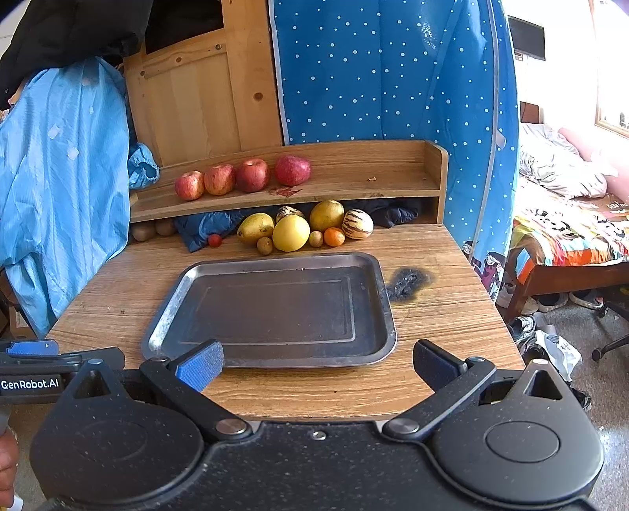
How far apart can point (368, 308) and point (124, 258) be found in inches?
19.60

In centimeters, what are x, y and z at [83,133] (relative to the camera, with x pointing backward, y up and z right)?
(-39.9, 27.6, -46.8)

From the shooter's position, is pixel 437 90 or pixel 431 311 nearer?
pixel 431 311

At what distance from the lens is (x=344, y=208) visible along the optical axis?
1.735 feet

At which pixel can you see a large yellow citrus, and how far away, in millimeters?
(291, 232), 453 millimeters

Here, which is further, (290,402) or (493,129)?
(493,129)

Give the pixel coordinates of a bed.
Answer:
(570, 228)

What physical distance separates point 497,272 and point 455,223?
155 millimetres

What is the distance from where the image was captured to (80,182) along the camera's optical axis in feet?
1.373

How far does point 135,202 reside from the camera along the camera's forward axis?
23.67 inches

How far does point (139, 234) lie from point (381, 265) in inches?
19.89

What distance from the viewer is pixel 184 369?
91 mm

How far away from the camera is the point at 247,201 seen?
50.9cm

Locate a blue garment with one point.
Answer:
[63,189]

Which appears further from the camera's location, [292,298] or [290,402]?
[292,298]

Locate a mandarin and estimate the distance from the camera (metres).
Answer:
(334,237), 0.464 metres

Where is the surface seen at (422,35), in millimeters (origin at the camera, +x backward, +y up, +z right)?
(-379, 427, 188)

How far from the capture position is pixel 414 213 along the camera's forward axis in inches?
20.09

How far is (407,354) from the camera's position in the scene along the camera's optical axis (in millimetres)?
291

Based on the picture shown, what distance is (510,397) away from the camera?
6.1 cm

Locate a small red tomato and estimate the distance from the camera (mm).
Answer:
[214, 240], 510 mm

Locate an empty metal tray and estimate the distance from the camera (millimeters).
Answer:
(173, 302), 381 millimeters

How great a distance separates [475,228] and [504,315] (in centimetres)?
79.4
